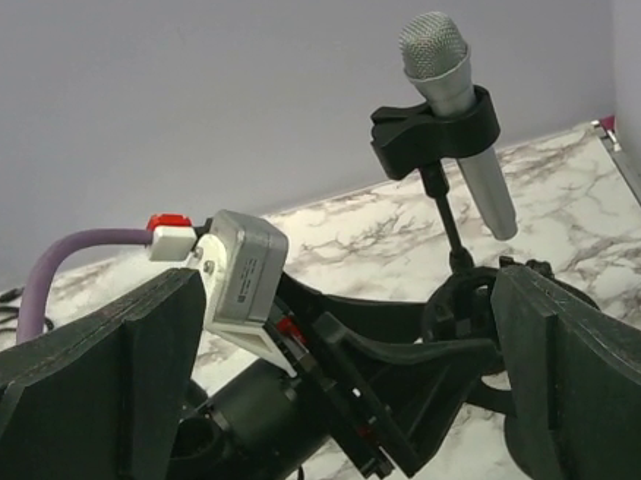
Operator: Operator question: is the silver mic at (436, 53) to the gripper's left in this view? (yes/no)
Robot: no
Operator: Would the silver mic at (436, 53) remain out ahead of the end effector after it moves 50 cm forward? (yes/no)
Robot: no
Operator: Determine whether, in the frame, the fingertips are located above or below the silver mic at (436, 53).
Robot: below
